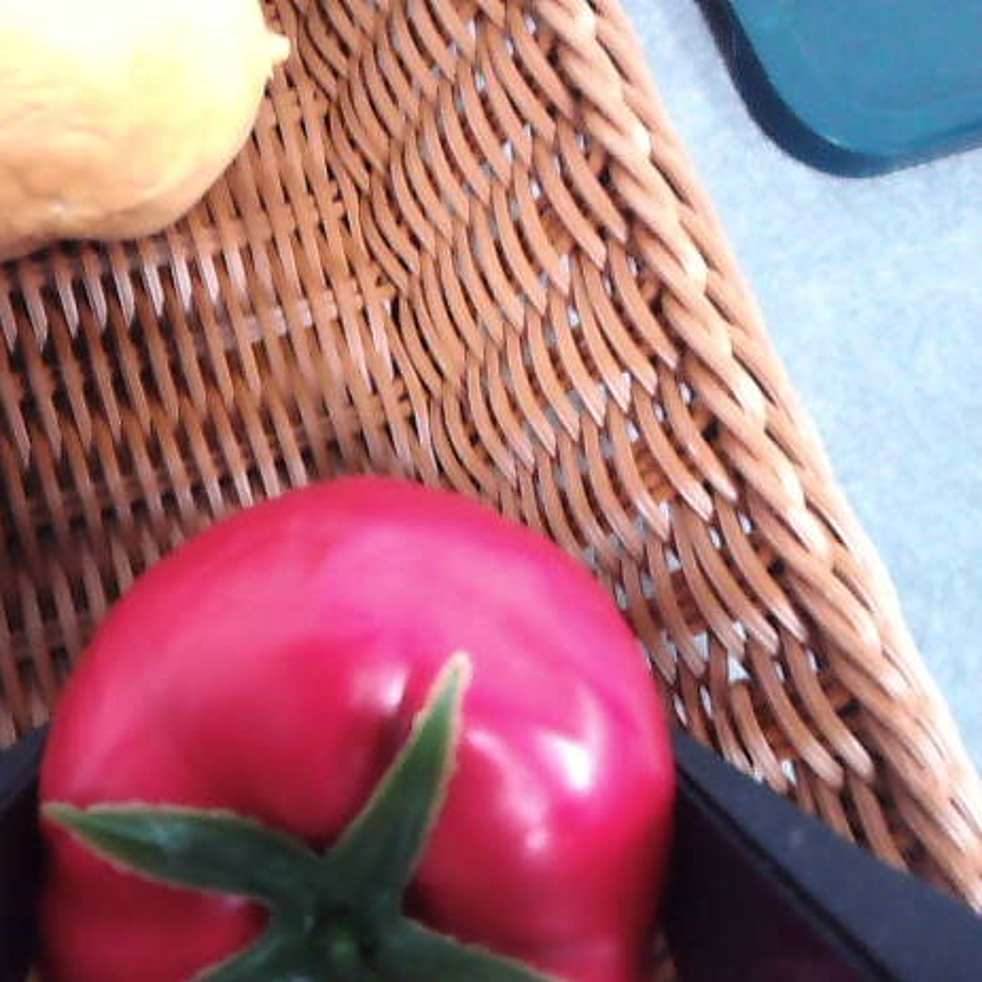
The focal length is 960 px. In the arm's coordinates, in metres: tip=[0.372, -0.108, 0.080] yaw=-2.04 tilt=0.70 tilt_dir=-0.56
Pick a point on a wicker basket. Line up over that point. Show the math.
Wicker basket: at (594, 317)
Going straight down, the gripper lands at: (361, 741)
Error right in the picture ≈ 0.036 m
Error up in the picture ≈ 0.064 m
Picture right, in the arm's axes = (cos(yaw), sin(yaw)) = (cos(-2.04), sin(-2.04)) = (-0.452, -0.892)
Picture up, in the arm's axes = (-sin(yaw), cos(yaw)) = (0.892, -0.452)
Move = error right * picture right + error up * picture up = 0.036 * (-0.452, -0.892) + 0.064 * (0.892, -0.452) = (0.041, -0.061) m
Target = tip + move = (0.372, -0.108) + (0.041, -0.061) = (0.413, -0.169) m
Distance to move = sqrt(0.041^2 + (-0.061)^2) = 0.073 m
Lined up already (within 0.02 m)? 0.073 >= 0.02, so no
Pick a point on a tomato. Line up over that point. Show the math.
Tomato: at (359, 722)
Going straight down, the gripper lands at: (361, 741)
Error right in the picture ≈ -0.004 m
Error up in the picture ≈ -0.002 m
Picture right, in the arm's axes = (cos(yaw), sin(yaw)) = (cos(-2.04), sin(-2.04)) = (-0.452, -0.892)
Picture up, in the arm's axes = (-sin(yaw), cos(yaw)) = (0.892, -0.452)
Move = error right * picture right + error up * picture up = -0.004 * (-0.452, -0.892) + (-0.002) * (0.892, -0.452) = (0.000, 0.004) m
Target = tip + move = (0.372, -0.108) + (0.000, 0.004) = (0.372, -0.104) m
Distance to move = sqrt(0.000^2 + 0.004^2) = 0.004 m
Lined up already (within 0.02 m)? 0.004 < 0.02, so yes
